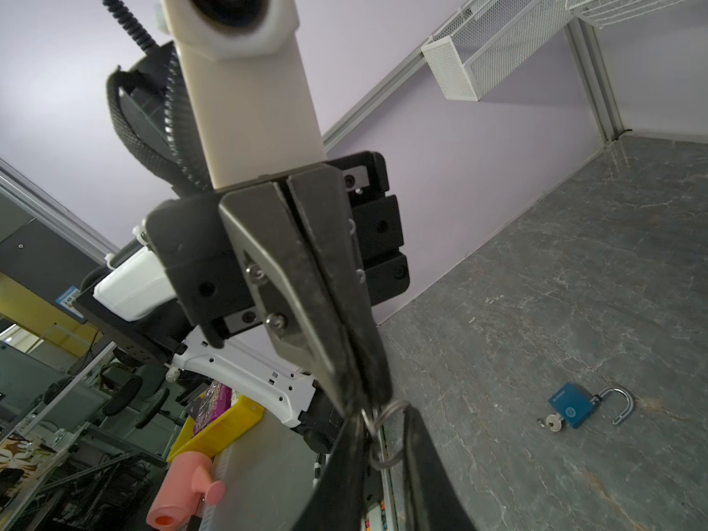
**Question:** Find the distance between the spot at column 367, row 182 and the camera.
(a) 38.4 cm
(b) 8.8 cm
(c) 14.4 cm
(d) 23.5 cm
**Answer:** (c) 14.4 cm

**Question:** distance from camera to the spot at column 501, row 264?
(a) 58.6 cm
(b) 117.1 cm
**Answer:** (a) 58.6 cm

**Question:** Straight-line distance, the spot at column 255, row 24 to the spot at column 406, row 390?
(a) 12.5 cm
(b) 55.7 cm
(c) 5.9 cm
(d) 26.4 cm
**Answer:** (b) 55.7 cm

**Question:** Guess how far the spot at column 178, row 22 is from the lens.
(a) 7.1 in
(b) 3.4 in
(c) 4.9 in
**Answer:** (b) 3.4 in

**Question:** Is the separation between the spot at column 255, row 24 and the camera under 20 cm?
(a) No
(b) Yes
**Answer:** (b) Yes

